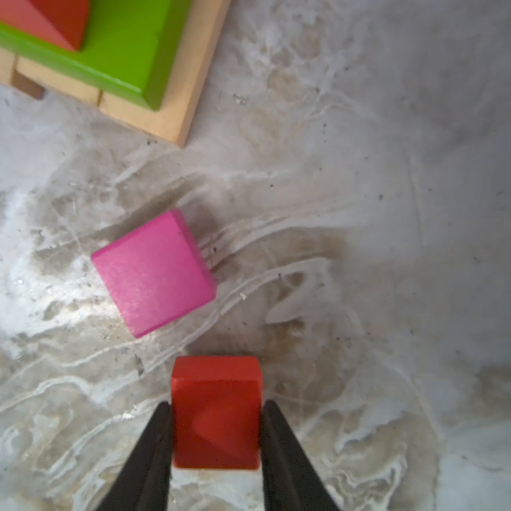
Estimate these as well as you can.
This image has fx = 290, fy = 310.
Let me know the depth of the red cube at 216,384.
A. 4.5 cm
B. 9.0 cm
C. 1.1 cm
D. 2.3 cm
B
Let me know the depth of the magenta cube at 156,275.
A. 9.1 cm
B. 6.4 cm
A
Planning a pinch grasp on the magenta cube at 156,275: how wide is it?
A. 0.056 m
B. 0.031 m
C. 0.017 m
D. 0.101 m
B
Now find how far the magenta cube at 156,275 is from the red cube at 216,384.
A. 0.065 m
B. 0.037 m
B
